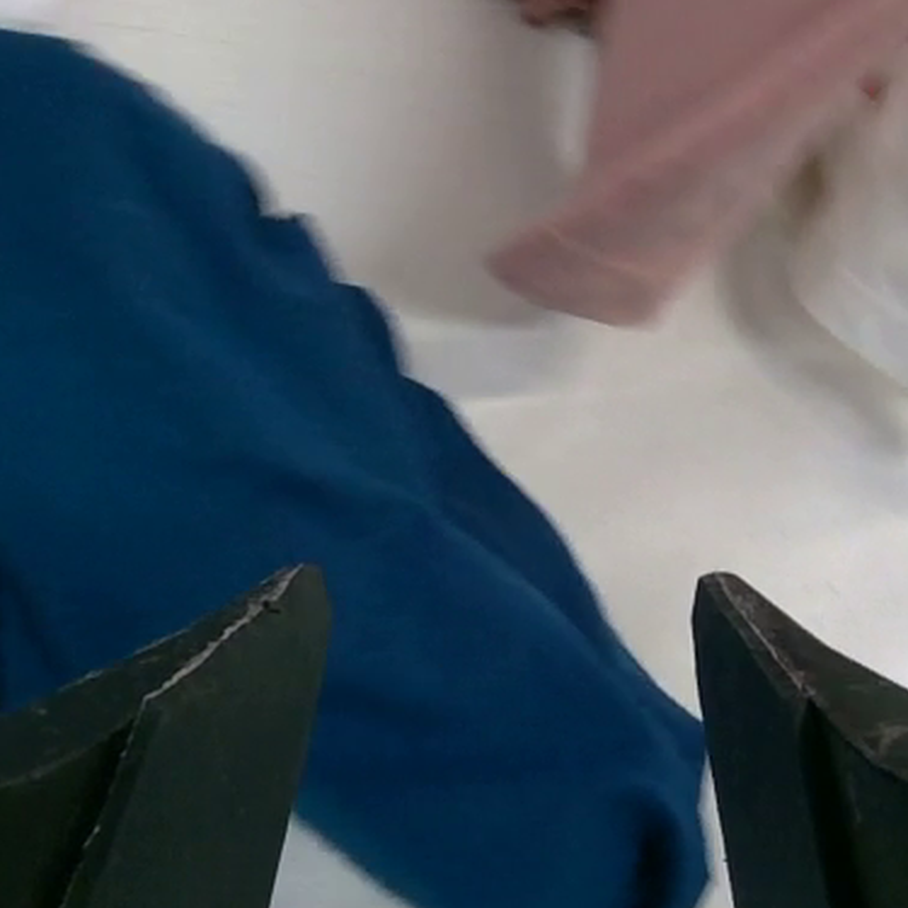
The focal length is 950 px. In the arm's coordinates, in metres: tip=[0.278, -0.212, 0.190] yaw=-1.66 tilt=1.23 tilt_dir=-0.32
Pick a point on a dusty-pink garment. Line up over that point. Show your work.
Dusty-pink garment: at (749, 3)
Going straight down, the gripper lands at: (222, 669)
Offset right in the image ≈ 0.109 m
Offset up in the image ≈ 0.200 m
Image right, in the arm's axes = (cos(yaw), sin(yaw)) = (cos(-1.66), sin(-1.66)) = (-0.089, -0.996)
Image up, in the arm's axes = (-sin(yaw), cos(yaw)) = (0.996, -0.089)
Move = offset right × image right + offset up × image up = 0.109 × (-0.089, -0.996) + 0.200 × (0.996, -0.089) = (0.189, -0.126) m
New position = tip + move = (0.278, -0.212) + (0.189, -0.126) = (0.467, -0.338) m
Distance to move = √(0.189² + (-0.126)²) = 0.227 m
Lined up before the move (within 0.02 m)? 0.227 ≥ 0.02, so no
